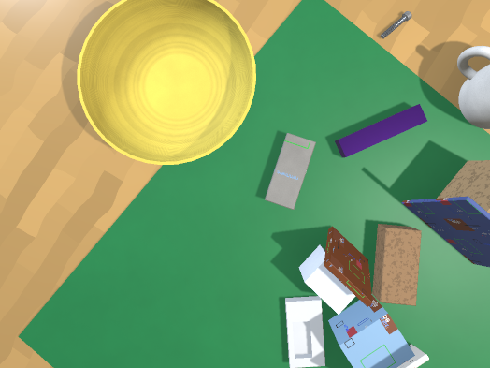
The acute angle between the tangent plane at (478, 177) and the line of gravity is 0°.
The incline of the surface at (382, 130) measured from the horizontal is 0°.
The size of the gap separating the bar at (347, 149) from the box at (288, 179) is 2.3cm.
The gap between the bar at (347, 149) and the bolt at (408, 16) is 8.2cm.
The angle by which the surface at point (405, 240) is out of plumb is 90°.
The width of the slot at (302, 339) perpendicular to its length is 1.9cm.
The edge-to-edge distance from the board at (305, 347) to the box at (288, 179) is 9.7cm.
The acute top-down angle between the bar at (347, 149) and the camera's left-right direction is 24°.
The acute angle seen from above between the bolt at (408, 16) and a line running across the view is 40°.
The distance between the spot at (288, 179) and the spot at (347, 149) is 7.0cm.
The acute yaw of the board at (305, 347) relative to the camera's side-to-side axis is 87°.
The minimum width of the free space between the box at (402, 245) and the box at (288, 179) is 9.5cm.
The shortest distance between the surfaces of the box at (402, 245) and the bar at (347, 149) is 8.2cm.
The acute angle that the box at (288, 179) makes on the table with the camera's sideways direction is 71°.
